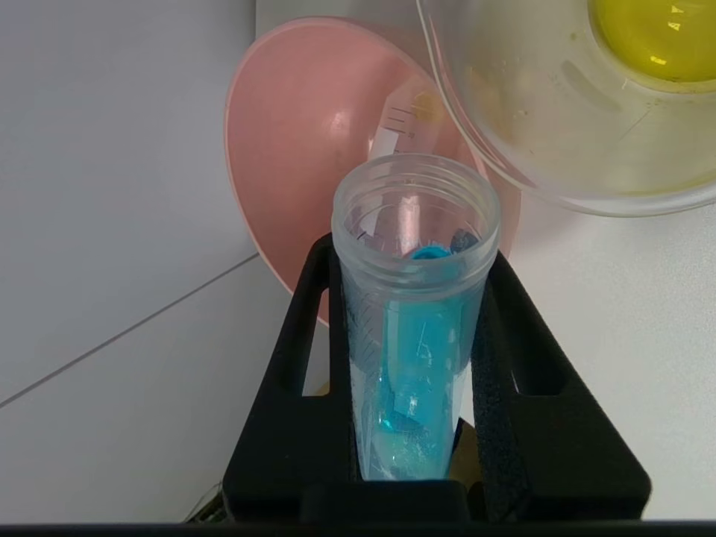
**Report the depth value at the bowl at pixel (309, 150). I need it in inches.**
10.3

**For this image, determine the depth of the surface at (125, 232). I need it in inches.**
12.0

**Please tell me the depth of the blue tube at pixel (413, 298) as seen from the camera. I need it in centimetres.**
10.0

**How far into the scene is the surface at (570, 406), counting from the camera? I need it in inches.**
2.9

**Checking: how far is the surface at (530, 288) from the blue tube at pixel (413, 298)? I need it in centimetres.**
18.0

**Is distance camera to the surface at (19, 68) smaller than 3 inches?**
no

